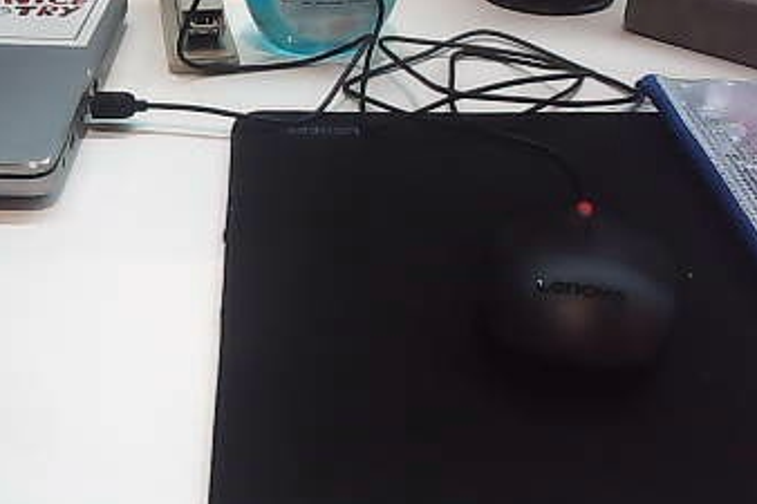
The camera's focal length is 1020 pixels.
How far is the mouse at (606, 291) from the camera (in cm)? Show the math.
Real size ~ 5.8 cm
Opposite edges: (492, 262), (674, 308)
Size in the image = sqrt((674 - 492)**2 + (308 - 262)**2) = 188 px
Distance = focal length * real size / size in the image = 1020 * 5.8 / 188 = 31.5 cm
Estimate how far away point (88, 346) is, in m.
0.351
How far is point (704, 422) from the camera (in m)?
0.311
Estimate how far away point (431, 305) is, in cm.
36.3
